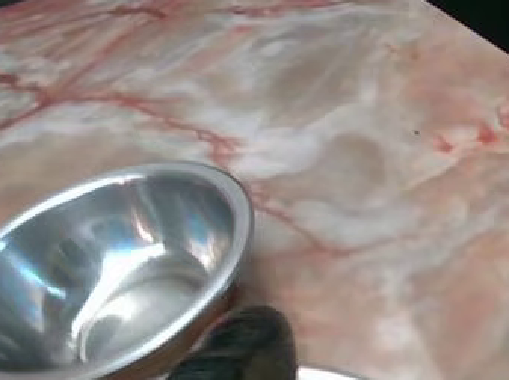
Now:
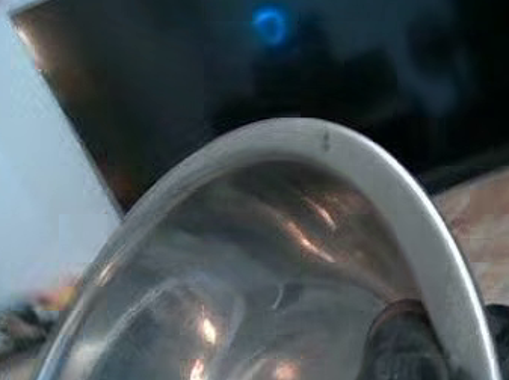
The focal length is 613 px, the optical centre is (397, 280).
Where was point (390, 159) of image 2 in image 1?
moved
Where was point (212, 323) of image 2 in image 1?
out of view
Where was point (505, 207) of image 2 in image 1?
out of view
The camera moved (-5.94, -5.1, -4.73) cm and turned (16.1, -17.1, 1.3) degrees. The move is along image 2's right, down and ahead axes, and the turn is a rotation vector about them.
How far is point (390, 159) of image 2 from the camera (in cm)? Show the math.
In image 1: it moved, so can't triangulate
Depth by eye ≈ 9.9 cm
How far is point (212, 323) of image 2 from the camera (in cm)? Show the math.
In image 1: out of view, so can't triangulate
Depth by eye ≈ 17.2 cm
